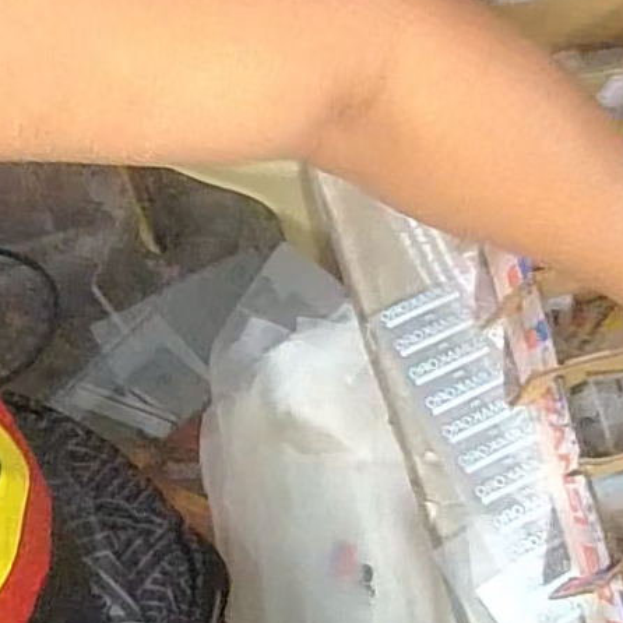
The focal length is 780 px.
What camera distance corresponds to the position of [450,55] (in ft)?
0.924

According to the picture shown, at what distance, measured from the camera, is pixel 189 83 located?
23.4 centimetres

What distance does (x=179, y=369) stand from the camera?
1.438 metres

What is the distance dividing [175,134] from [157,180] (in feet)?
4.323

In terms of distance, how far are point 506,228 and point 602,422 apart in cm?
20.4

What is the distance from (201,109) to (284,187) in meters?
0.804

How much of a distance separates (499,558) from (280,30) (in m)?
0.387

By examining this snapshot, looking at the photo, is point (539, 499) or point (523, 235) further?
point (539, 499)

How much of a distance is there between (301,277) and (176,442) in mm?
477

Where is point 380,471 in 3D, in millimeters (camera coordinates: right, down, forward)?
(90, 207, 986)

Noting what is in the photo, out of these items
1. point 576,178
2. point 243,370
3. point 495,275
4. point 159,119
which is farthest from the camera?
point 243,370

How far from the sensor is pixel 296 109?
0.265 m

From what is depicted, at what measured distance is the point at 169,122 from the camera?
0.235m

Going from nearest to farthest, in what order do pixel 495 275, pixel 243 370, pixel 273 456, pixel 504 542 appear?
pixel 504 542, pixel 495 275, pixel 273 456, pixel 243 370

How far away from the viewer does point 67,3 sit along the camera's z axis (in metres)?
0.197

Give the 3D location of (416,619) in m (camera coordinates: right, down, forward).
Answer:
(0.136, 0.396, 0.946)

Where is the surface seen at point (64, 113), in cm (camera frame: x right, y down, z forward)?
(-6.0, -4.7, 21.1)

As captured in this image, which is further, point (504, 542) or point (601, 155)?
point (504, 542)

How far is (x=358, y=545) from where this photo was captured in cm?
98.7

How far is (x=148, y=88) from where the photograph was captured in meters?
0.224

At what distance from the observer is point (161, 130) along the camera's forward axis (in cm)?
23.4

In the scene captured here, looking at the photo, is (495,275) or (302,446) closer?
(495,275)

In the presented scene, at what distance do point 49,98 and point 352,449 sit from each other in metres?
0.837
